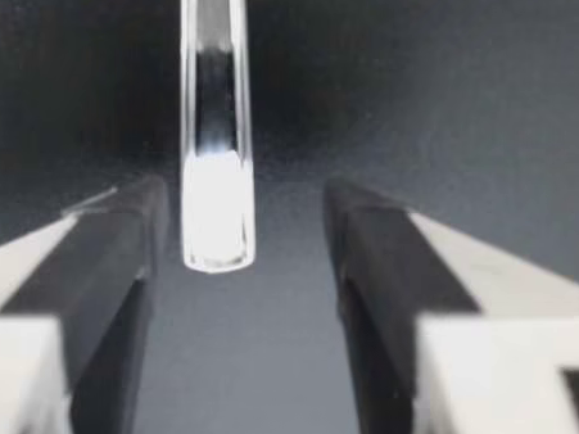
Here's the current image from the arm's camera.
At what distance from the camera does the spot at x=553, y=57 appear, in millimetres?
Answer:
Somewhere near 168 mm.
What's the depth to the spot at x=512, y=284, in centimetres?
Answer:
It's about 7.7 cm away.
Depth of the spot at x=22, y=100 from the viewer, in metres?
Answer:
I'd say 0.155 m.
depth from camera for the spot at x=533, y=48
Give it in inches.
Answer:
I'd estimate 6.6 in.
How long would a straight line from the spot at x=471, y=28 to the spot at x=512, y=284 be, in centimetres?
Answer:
I get 9.7 cm.
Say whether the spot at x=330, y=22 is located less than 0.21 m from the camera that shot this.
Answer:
yep
